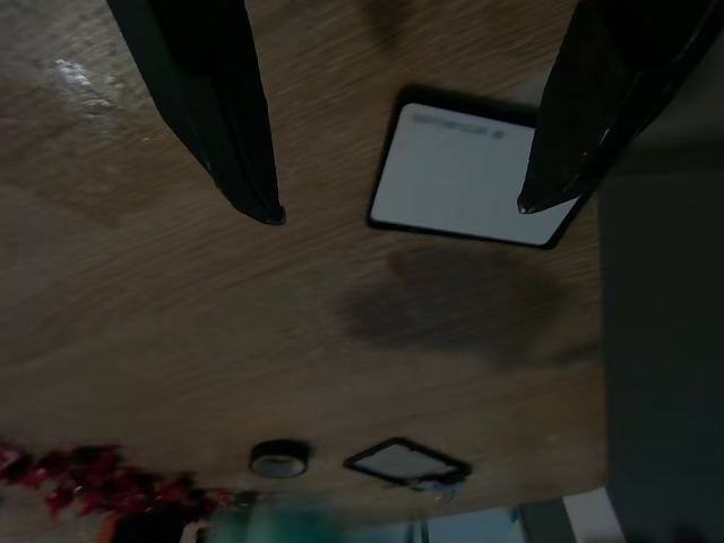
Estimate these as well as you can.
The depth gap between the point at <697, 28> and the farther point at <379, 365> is 0.230 m.
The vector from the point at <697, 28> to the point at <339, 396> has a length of 0.290 m.
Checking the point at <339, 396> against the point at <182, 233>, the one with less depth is the point at <182, 233>.
